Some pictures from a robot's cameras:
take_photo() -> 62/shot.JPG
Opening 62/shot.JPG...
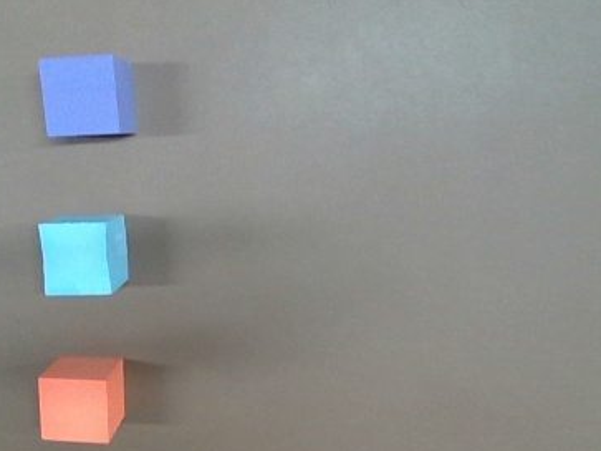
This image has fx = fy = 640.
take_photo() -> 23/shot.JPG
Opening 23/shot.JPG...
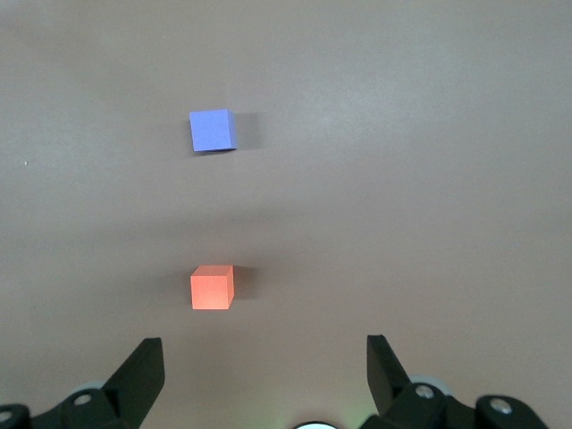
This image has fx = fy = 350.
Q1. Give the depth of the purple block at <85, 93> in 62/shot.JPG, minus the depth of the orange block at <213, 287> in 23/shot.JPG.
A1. -85 millimetres

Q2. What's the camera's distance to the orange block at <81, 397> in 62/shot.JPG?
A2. 563 millimetres

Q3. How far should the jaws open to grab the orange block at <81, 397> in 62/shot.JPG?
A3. 77 millimetres

